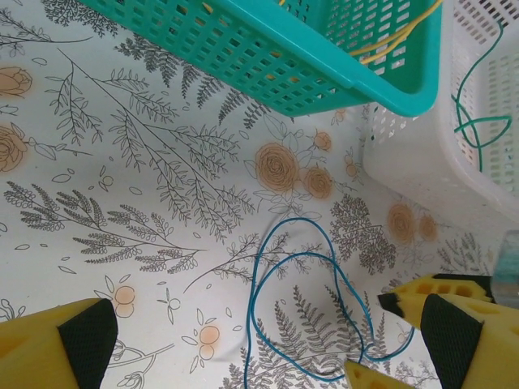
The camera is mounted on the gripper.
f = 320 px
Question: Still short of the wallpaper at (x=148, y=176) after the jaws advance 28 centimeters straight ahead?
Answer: No.

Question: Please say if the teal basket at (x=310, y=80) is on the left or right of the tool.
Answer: right

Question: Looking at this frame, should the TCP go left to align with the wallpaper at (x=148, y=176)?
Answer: Yes.

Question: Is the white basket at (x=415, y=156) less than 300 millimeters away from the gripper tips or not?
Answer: Yes.

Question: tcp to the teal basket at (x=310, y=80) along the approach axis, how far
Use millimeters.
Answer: 128

